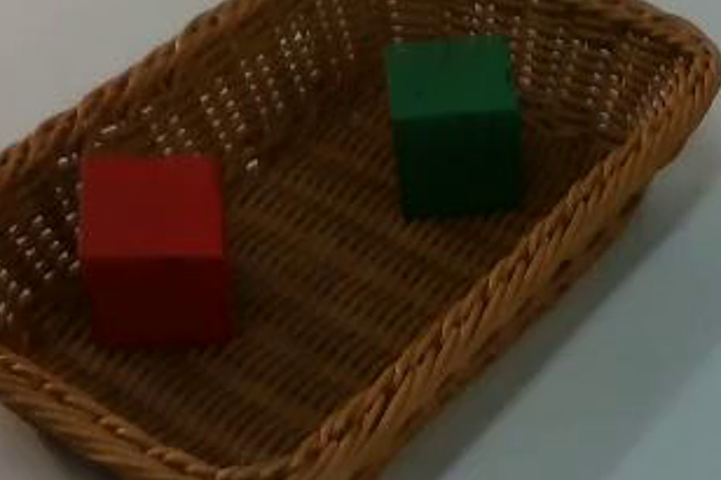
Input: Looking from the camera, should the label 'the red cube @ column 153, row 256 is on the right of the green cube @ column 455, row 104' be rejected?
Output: Yes
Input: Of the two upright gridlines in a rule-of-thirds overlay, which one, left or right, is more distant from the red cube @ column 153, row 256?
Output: Right
